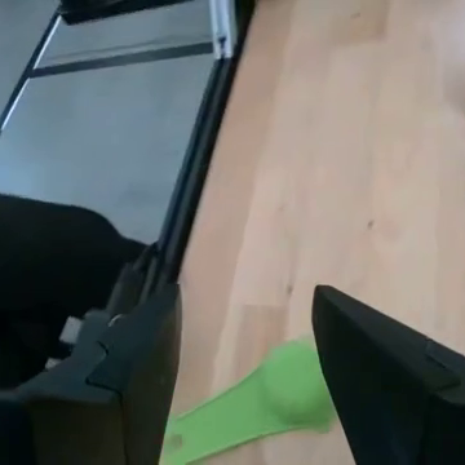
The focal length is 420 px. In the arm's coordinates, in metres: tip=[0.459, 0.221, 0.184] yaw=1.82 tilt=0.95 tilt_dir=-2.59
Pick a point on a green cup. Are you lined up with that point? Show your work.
Green cup: pixel (264, 399)
Spot straight below the gripper: (347, 404)
Gap right in the picture ≈ -0.050 m
Gap up in the picture ≈ 0.005 m
Picture right, in the arm's axes = (cos(yaw), sin(yaw)) = (cos(1.82), sin(1.82)) = (-0.247, 0.969)
Picture up, in the arm's axes = (-sin(yaw), cos(yaw)) = (-0.969, -0.247)
Move = gap right × picture right + gap up × picture up = -0.050 × (-0.247, 0.969) + 0.005 × (-0.969, -0.247) = (0.008, -0.050) m
Target = tip + move = (0.459, 0.221) + (0.008, -0.050) = (0.467, 0.171) m
Distance to move = √(0.008² + (-0.050)²) = 0.051 m
Lined up (within 0.02 m)? 0.051 ≥ 0.02, so no
